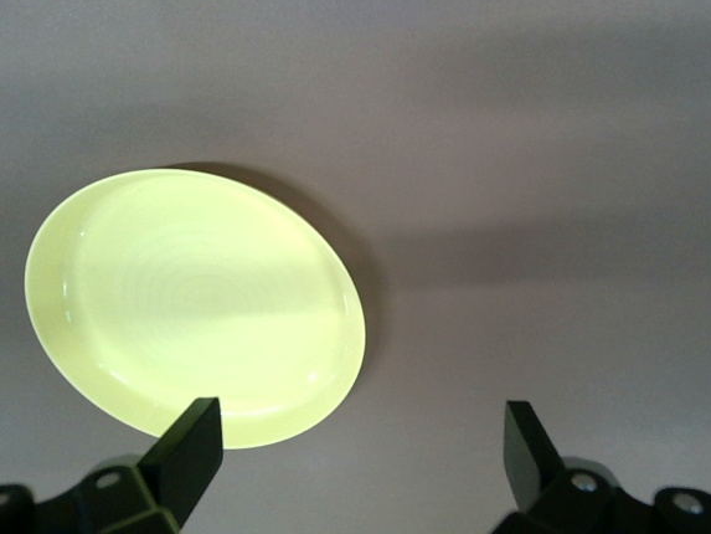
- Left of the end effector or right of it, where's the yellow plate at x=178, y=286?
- Left.
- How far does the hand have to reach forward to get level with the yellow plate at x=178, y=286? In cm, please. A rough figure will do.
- ~11 cm.
